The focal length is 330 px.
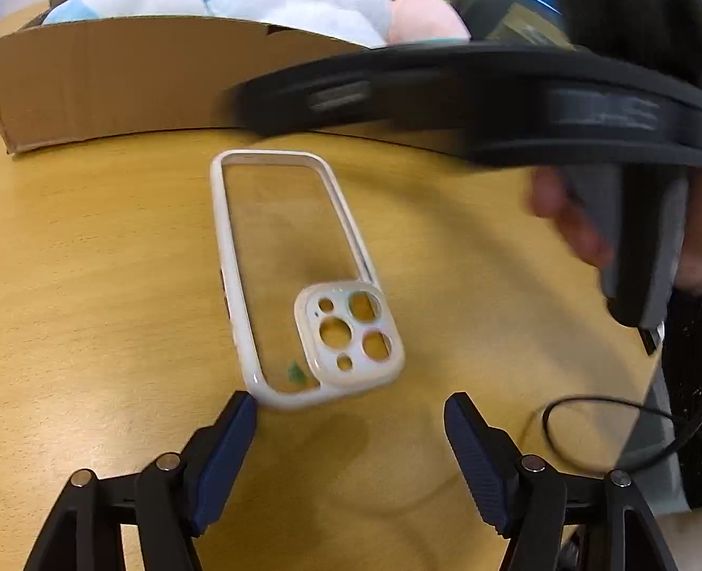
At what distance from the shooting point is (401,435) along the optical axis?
0.13 meters

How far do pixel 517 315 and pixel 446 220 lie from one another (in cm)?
8.7

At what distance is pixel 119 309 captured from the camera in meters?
0.11

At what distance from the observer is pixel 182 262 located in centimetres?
13.2

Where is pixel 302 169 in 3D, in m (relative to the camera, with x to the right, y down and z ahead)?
(-0.030, -0.072, 0.193)

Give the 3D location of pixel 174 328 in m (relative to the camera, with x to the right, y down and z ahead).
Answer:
(-0.071, 0.017, 0.117)

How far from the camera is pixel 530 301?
0.23 m

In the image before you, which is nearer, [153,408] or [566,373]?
[153,408]

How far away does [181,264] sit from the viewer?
13.2 centimetres

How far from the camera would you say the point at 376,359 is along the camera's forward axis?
0.472ft

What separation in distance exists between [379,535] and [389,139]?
26.7 cm

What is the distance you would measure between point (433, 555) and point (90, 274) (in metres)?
0.20

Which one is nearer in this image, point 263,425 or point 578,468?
point 263,425

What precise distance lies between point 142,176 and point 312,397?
147mm

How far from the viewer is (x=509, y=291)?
22.3 centimetres

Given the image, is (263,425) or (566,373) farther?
(566,373)

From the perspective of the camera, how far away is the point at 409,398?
0.471 feet

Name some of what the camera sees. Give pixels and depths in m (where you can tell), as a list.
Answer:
- cardboard box (142, 81): 0.117 m
- wooden table (89, 288): 0.107 m
- clear phone case (297, 272)
